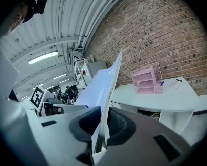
Question: Which one's nearer, the spot at pixel [140, 91] or the spot at pixel [112, 111]?
Answer: The spot at pixel [112, 111].

Question: Which one's nearer, the spot at pixel [118, 83] or the spot at pixel [145, 97]?
Answer: The spot at pixel [145, 97].

Question: Which one's nearer, the spot at pixel [58, 97] or the spot at pixel [122, 87]?
Answer: The spot at pixel [58, 97].

Question: Work out how far the spot at pixel [146, 96] is from the camera's viewpoint.
Answer: About 43.9 cm.

Question: Tell me how far it is between the spot at pixel [122, 87] and the spot at pixel [58, 97].
Answer: About 107.0 cm.

